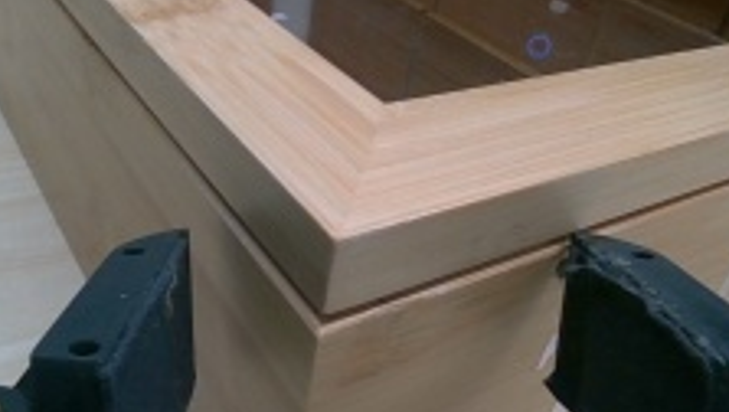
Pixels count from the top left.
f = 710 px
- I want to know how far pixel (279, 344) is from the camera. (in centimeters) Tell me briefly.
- It's roughly 8.4 cm from the lens.
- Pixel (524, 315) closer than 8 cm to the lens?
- No
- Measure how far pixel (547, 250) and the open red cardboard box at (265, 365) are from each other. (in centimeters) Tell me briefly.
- I can't answer that: there isn't an open red cardboard box in the photo.
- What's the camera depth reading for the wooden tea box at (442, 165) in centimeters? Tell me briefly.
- About 8.5 cm.
